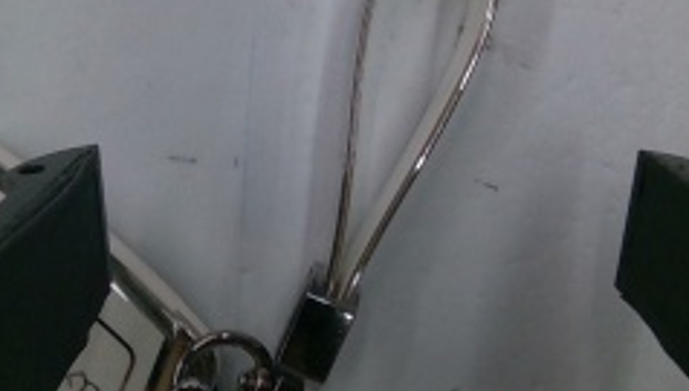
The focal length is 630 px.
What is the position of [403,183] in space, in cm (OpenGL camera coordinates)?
(1.0, 0.2, -11.4)

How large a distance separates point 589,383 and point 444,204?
0.139ft

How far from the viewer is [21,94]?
11.5cm

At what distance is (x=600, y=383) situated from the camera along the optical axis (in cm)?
12.1

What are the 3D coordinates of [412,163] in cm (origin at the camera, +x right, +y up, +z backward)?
(1.2, 0.6, -11.5)

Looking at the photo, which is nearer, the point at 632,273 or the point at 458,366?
the point at 632,273

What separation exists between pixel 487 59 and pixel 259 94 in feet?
0.139

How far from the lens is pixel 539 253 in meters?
0.118

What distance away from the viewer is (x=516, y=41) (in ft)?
0.376

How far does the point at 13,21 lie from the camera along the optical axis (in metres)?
0.113

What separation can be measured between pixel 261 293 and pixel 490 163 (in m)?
0.049

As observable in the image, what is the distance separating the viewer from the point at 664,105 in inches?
4.56

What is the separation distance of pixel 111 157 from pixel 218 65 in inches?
1.06

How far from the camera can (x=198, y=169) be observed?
11.6 cm

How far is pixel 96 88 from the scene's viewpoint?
0.115m

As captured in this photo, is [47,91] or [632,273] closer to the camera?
[632,273]

